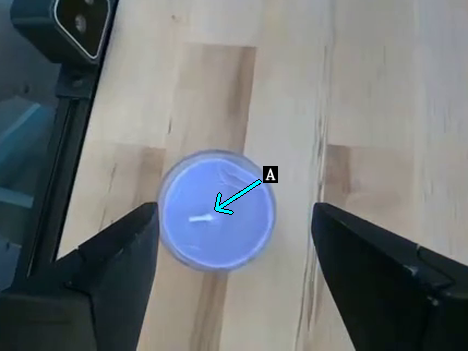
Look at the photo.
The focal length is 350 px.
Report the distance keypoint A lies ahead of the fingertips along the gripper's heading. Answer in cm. 4.2
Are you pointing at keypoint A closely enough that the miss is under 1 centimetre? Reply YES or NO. NO
